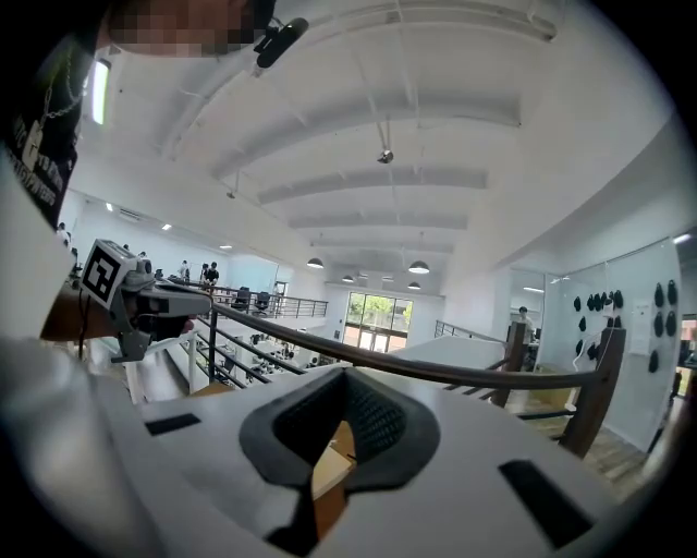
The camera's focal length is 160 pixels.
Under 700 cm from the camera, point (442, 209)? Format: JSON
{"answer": true}
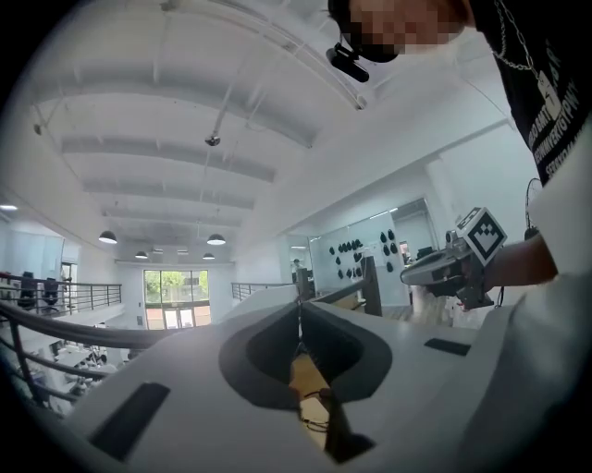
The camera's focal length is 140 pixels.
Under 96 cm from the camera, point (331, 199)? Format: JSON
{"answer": false}
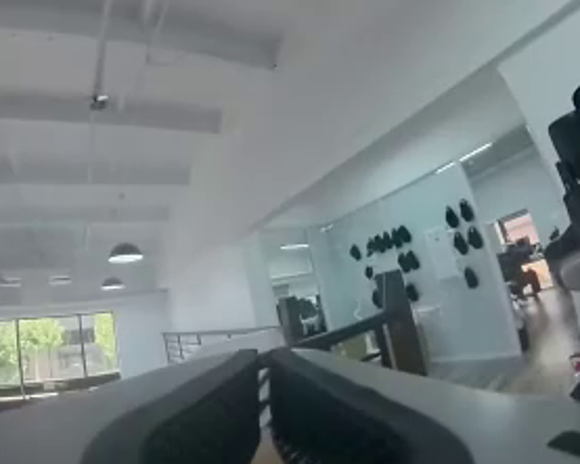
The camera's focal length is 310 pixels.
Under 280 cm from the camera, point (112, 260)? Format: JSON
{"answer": false}
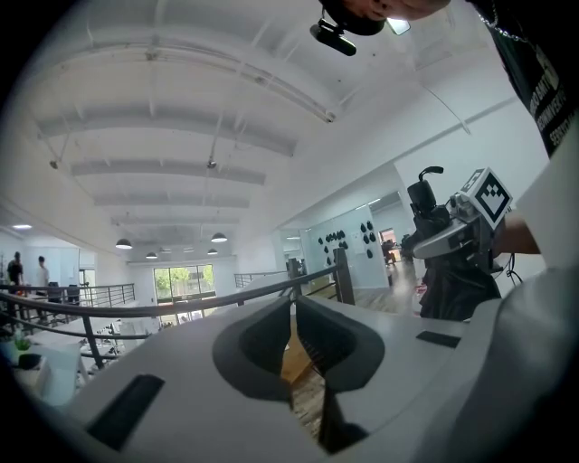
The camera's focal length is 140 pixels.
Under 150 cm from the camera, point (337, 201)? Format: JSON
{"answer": false}
